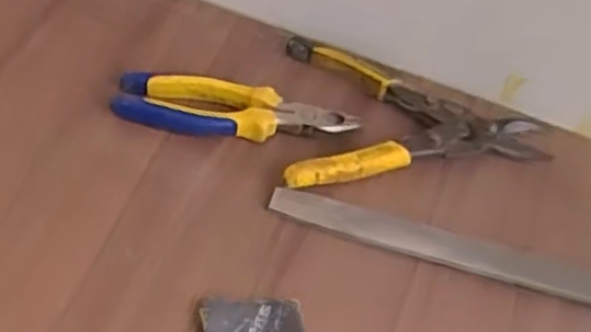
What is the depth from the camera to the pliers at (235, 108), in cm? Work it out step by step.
Opposite edges: (111, 97), (360, 124)
Actual size across the line of sight ≈ 20.8 cm
Size in pixels = √((360 − 111)² + (124 − 97)²) = 250 px
Focal length ≈ 770 px
Distance from the camera = focal length × actual size / size in pixels = 770 × 20.8 / 250 = 64.1 cm
